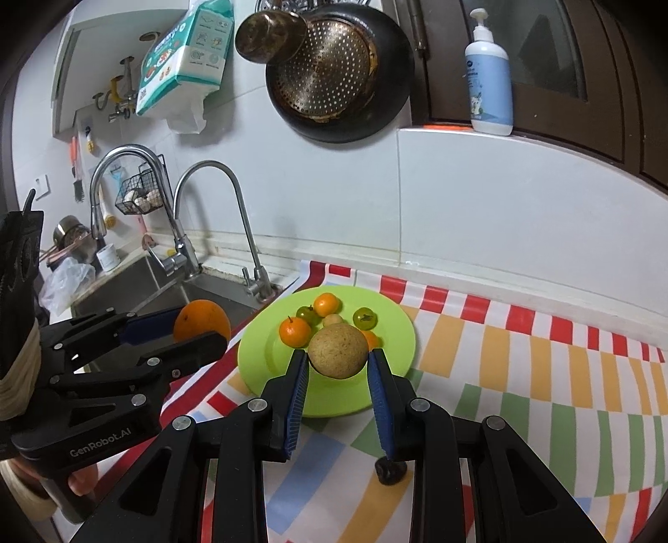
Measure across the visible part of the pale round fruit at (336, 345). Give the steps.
Actual span ≈ 2.6 cm
Endpoints: (329, 324), (347, 378)
Span in pixels = √((347 - 329)² + (378 - 324)²) = 57 px
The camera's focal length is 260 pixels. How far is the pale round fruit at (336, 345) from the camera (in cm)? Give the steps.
Depth = focal length · actual span / span in pixels = 260 · 2.6 / 57 = 11.9 cm
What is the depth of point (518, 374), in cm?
23.9
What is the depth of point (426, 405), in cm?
7.6
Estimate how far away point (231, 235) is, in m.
0.57
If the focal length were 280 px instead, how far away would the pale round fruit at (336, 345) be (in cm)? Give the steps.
Depth = focal length · actual span / span in pixels = 280 · 2.6 / 57 = 12.8 cm
